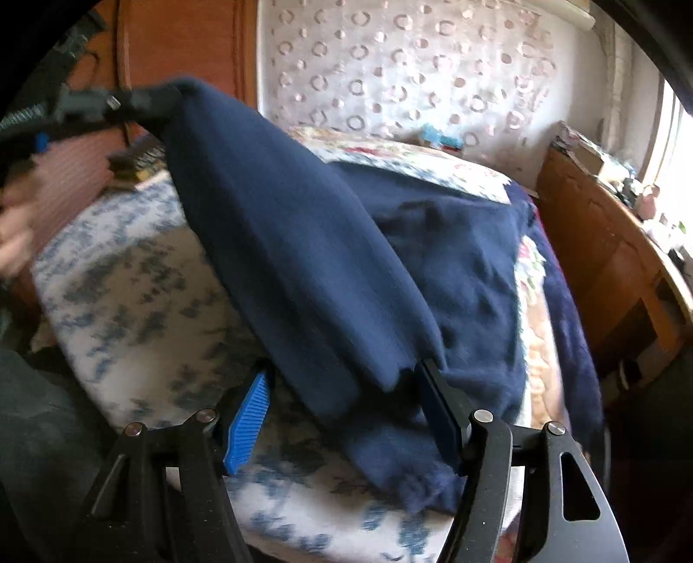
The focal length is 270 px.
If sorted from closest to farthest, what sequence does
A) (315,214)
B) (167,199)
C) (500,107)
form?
(315,214) → (167,199) → (500,107)

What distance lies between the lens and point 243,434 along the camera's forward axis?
0.229 ft

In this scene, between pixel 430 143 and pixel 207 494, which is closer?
pixel 207 494

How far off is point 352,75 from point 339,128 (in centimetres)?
48.2

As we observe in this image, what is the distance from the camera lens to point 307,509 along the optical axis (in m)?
0.111

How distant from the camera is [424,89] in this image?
4.776 ft

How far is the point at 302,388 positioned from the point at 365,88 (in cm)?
216.7

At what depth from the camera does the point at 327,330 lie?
100 millimetres

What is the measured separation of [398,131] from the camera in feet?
5.774

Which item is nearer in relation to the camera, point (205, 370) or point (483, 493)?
point (483, 493)

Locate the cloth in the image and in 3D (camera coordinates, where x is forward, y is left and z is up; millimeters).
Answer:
(282, 242), at (96, 23, 20)

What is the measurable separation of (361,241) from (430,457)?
4.14 inches

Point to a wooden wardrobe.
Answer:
[173,39]

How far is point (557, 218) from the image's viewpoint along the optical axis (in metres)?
1.287

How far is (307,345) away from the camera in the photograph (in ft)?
0.337

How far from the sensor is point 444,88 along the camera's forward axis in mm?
1405

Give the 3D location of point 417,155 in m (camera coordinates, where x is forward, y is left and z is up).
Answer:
(1.215, -0.377, 0.727)

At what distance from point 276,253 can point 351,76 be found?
2.162 metres

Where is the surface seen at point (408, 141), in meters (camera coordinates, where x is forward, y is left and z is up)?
(1.799, -0.499, 1.198)
